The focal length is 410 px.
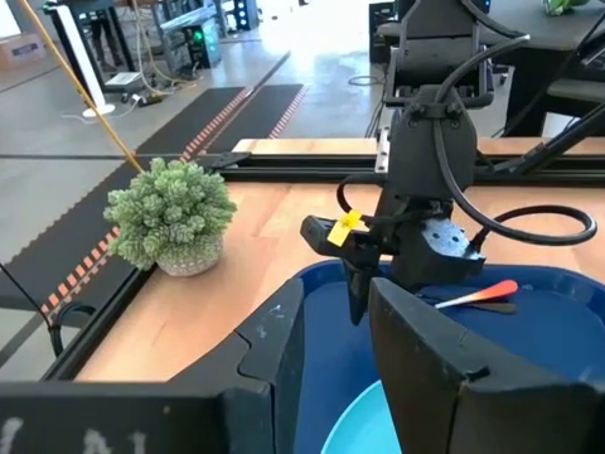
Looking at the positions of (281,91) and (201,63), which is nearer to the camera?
(281,91)

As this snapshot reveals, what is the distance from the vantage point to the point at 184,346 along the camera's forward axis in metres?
0.449

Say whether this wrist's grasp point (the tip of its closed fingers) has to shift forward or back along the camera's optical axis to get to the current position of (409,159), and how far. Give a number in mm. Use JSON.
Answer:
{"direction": "forward", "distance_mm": 188}

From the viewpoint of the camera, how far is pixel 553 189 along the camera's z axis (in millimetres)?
610

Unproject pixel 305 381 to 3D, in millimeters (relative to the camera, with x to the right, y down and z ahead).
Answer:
(3, 151, 398)

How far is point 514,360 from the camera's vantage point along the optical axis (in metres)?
0.062

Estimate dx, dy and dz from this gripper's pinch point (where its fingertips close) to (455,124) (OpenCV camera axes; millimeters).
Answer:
(96, -91, 172)

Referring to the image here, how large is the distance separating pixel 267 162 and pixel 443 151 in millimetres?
506

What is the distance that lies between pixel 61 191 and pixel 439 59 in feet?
9.101

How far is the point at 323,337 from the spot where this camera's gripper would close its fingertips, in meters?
0.344

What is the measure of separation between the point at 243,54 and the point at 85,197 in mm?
3060

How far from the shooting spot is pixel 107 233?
82.77 inches

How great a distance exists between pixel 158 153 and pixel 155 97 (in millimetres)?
1257

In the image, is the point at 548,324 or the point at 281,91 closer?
the point at 548,324

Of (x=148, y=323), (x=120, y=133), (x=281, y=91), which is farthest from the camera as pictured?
(x=281, y=91)

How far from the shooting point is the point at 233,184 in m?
0.727

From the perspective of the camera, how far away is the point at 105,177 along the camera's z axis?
8.700ft

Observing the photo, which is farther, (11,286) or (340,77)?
(340,77)

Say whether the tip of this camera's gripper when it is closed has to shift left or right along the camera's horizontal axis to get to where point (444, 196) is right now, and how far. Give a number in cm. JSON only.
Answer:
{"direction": "right", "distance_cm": 9.4}

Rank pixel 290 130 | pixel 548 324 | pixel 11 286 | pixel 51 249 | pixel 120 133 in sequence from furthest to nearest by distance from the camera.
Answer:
1. pixel 120 133
2. pixel 290 130
3. pixel 51 249
4. pixel 11 286
5. pixel 548 324

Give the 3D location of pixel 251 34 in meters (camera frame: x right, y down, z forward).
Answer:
(-0.673, -2.525, 5.361)

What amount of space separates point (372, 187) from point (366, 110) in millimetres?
2572

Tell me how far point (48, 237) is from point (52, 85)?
3.388 m

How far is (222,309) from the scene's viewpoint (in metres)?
0.488

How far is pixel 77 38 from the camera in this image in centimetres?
357.7

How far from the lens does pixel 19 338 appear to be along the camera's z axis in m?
1.614

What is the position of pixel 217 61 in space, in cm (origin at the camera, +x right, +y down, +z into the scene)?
(-98.9, -192.3, 473.3)
